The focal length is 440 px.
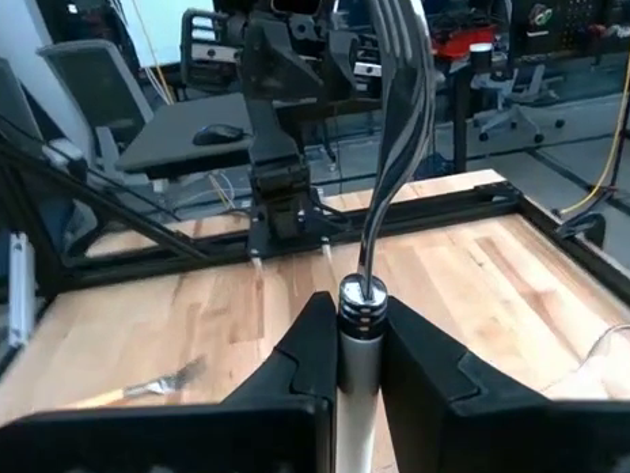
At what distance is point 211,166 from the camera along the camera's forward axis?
40.58 inches

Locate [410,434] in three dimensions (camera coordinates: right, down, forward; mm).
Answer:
(16, 33, 73)

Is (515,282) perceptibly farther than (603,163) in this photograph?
No

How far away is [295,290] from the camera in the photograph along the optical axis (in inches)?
23.60

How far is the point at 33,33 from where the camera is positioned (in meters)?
2.908

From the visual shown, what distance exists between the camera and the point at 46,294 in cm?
66.8

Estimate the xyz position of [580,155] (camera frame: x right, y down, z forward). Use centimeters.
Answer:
(180.3, -54.8, 292.2)

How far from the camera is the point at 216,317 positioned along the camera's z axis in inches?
22.48

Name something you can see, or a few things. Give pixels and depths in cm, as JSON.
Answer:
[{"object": "white handle", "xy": [387, 143], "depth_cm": 8.5}]

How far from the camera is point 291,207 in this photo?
0.661 meters

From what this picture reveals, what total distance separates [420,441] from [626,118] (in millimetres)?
2732

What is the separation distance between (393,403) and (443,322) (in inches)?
17.51

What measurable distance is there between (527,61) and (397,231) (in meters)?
1.856

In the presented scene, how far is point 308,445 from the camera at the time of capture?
0.035 m

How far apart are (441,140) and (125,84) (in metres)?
2.152

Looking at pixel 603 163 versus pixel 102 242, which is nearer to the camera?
pixel 102 242

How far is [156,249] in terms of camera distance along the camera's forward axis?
0.715 metres
